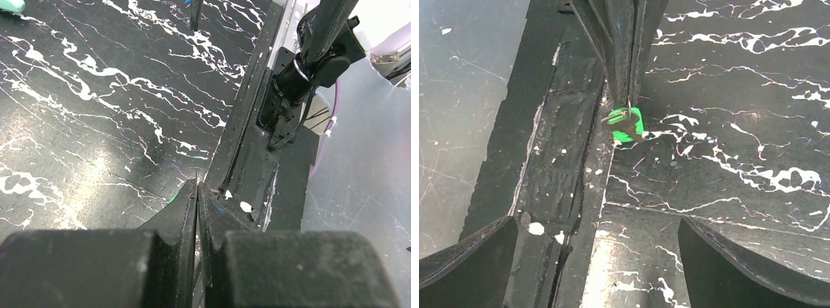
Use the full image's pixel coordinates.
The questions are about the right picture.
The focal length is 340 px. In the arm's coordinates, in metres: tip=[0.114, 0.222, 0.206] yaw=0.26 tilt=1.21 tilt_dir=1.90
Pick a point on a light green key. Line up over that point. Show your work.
Light green key: pixel (627, 126)
Going straight down, the gripper lands at: (635, 267)
Gap right in the image ≈ 0.010 m, after correcting for the viewing angle (in raw pixels, the point is left of the landing spot)
Gap up in the image ≈ 0.079 m
Image right, in the arm's axes = (cos(yaw), sin(yaw)) = (cos(0.26), sin(0.26)) = (0.966, 0.257)
Image up, in the arm's axes = (-sin(yaw), cos(yaw)) = (-0.257, 0.966)
Move = gap right · image right + gap up · image up = 0.010 · (0.966, 0.257) + 0.079 · (-0.257, 0.966) = (-0.011, 0.079) m
New position = tip + move = (0.114, 0.222) + (-0.011, 0.079) = (0.103, 0.301) m
Distance to move = √((-0.011)² + 0.079²) = 0.080 m
Lined up to begin with (within 0.02 m)? 0.080 ≥ 0.02, so no
